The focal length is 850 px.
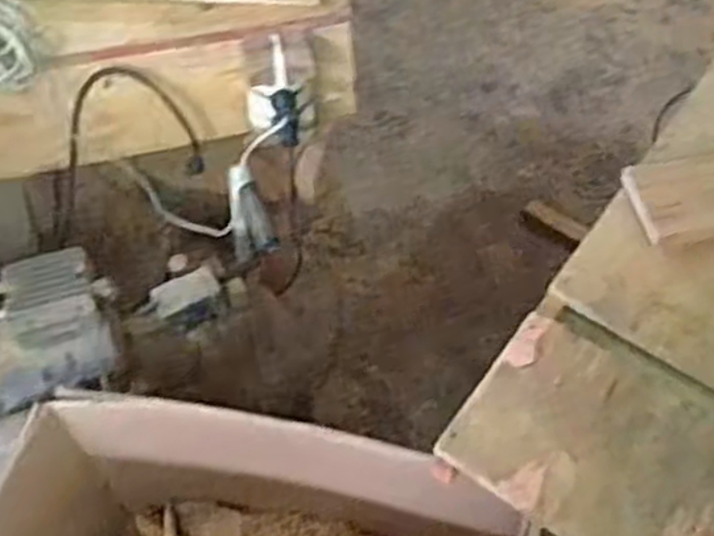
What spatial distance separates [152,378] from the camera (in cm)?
137.0

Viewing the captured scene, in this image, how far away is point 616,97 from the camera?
222.9 centimetres

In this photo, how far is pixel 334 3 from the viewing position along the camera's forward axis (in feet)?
3.874

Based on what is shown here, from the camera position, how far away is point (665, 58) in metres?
2.206

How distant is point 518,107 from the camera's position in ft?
7.707

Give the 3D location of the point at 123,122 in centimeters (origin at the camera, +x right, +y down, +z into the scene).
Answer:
(-32.8, -21.0, 124.5)

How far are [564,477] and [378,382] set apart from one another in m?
1.071

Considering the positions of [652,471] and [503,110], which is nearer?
[652,471]

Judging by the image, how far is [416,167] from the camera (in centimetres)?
209.8

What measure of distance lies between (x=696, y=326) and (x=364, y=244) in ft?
3.610

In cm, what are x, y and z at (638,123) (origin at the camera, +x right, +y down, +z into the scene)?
(75.9, -38.8, 221.0)

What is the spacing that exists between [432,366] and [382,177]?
0.555 m

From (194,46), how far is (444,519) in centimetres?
75.3

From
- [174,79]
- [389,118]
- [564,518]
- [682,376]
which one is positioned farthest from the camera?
[389,118]

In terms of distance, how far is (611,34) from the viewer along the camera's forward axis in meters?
2.249

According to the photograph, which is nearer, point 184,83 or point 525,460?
point 525,460

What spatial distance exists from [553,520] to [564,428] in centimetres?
7.7

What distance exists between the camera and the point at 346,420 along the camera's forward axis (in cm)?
177.7

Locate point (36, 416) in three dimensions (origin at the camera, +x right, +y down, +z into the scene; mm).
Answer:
(-375, 173, 1079)

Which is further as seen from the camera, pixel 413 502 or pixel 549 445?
pixel 413 502

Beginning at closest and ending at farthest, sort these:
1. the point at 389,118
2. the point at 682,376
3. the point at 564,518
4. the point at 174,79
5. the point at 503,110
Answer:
the point at 564,518 → the point at 682,376 → the point at 174,79 → the point at 389,118 → the point at 503,110

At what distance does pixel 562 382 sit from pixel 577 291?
0.347 ft

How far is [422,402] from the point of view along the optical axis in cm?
173.9
